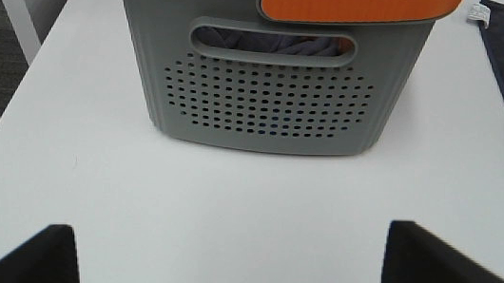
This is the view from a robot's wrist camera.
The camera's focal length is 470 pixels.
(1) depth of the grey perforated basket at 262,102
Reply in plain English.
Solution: From the lens, the grey perforated basket at 262,102 is about 396 mm away.
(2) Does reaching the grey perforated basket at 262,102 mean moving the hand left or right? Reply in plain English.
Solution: The lateral correction needed for the grey perforated basket at 262,102 is to the right.
